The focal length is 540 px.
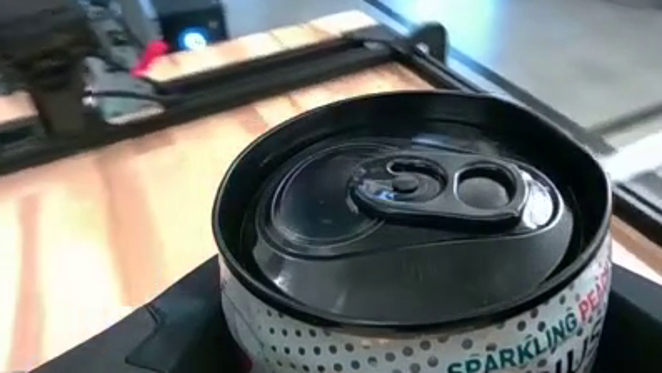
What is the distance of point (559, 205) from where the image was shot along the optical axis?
0.250 ft

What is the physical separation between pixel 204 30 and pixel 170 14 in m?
0.123

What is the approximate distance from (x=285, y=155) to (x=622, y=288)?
5.7 cm

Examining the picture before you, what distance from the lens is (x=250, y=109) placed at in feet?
1.954

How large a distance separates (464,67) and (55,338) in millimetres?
2215

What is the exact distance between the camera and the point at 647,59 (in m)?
2.237

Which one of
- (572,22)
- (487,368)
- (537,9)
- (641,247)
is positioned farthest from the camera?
(537,9)

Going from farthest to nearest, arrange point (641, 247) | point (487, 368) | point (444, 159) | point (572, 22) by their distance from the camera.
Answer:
point (572, 22) → point (641, 247) → point (444, 159) → point (487, 368)

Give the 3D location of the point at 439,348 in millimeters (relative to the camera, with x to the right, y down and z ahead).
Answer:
(13, 19, 62)

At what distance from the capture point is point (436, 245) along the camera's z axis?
72 millimetres

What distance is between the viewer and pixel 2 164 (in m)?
0.532

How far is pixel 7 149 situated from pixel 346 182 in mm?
554

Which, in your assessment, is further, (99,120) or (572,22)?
(572,22)

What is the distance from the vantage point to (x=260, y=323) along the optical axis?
0.232 ft

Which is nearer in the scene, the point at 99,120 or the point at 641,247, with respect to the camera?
the point at 641,247

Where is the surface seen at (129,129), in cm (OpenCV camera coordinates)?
(-20.3, -5.9, 56.2)

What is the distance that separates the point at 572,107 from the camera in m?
1.998

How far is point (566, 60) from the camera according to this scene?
90.38 inches

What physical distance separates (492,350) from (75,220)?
470 mm

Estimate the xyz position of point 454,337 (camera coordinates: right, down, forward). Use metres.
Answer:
(0.014, 0.017, 0.062)

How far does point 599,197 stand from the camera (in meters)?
0.074

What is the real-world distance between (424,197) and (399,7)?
308.2 centimetres

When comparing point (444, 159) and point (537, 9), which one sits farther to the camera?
point (537, 9)
